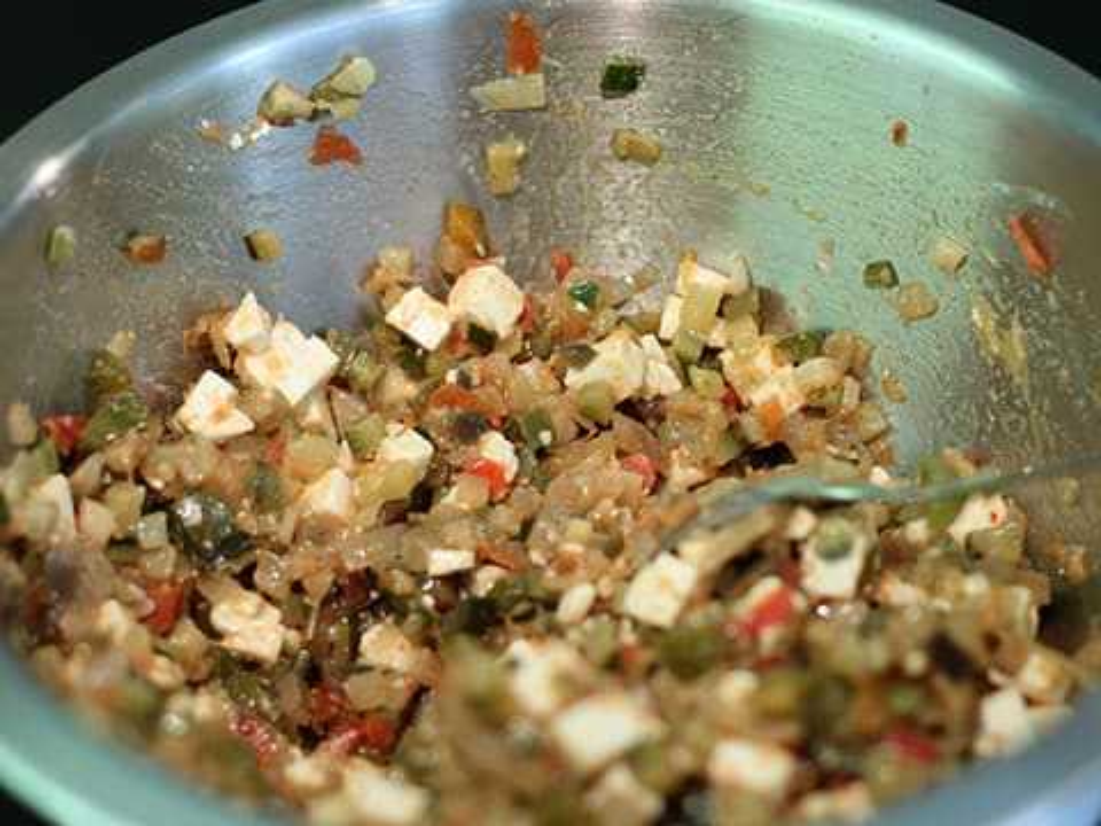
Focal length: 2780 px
| the diced red tomato at pixel (464, 402) camera range | 56.2 cm. |
| proximity winner the white feta cheese cube at pixel (602, 728) vs pixel (1021, 95) | The white feta cheese cube at pixel (602, 728). |
| range to the green pepper piece at pixel (205, 528) | 54.0 cm. |
| estimated depth of pixel (462, 317) | 56.8 cm. |
| camera-to-pixel (489, 287) distance | 56.6 cm. |
| lens-to-pixel (118, 122) distance | 53.7 cm. |
| distance the green pepper piece at pixel (205, 528) to the white feta cheese cube at pixel (602, 728) | 13.1 cm. |
